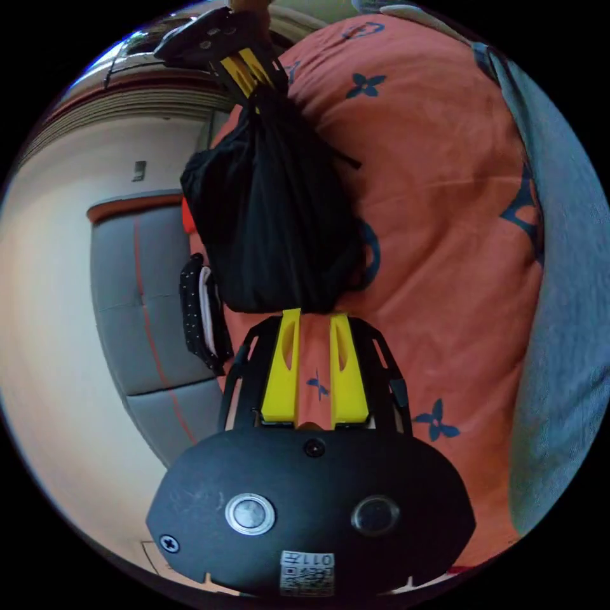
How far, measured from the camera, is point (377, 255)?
142 mm

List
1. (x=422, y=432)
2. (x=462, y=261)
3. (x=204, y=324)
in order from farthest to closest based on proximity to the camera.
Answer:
(x=204, y=324) → (x=422, y=432) → (x=462, y=261)

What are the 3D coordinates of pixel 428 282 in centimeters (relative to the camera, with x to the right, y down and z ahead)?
(9.2, -2.1, 11.7)

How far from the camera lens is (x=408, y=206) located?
0.365 ft

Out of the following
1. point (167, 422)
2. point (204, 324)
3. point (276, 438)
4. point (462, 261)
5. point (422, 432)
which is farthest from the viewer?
point (167, 422)

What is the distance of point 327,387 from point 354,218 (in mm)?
204

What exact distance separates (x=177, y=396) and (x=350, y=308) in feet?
3.220

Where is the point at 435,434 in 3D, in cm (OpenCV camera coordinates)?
(12.4, 12.1, 12.1)

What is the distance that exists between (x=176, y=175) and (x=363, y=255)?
1.336 m

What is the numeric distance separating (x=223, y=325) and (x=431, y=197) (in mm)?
523

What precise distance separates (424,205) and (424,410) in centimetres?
17.4

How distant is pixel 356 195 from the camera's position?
0.139 m

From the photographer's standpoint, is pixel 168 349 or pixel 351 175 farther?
pixel 168 349

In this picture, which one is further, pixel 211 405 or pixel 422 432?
pixel 211 405

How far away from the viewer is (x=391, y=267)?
136 millimetres

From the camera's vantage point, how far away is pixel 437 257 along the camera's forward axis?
0.108 meters

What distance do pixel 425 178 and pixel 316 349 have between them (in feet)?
0.701

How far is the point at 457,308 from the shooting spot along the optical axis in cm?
10.3

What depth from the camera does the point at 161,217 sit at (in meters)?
0.612

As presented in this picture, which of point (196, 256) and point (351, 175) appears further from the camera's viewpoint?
point (196, 256)

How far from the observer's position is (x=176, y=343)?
0.700 m

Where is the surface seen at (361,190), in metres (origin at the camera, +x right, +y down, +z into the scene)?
(0.048, -0.106, 0.134)

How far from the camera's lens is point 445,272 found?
0.346 ft
